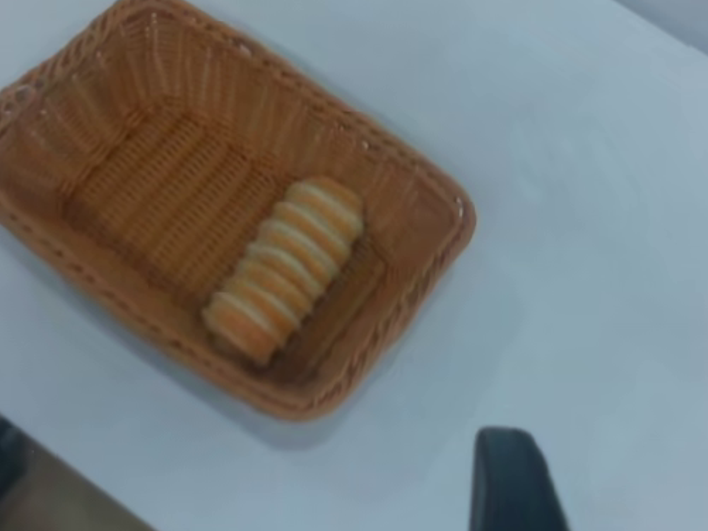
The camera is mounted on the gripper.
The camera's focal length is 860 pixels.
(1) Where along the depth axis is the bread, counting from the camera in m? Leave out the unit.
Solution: 0.564
